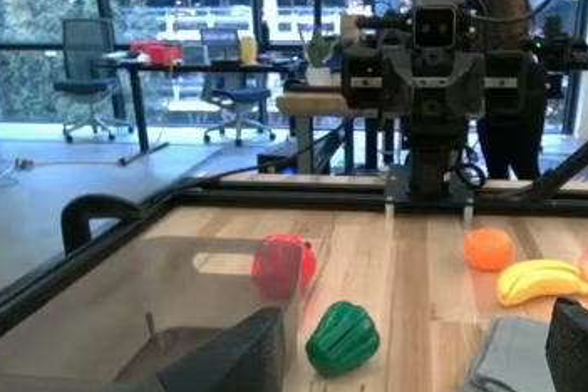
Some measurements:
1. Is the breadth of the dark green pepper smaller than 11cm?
yep
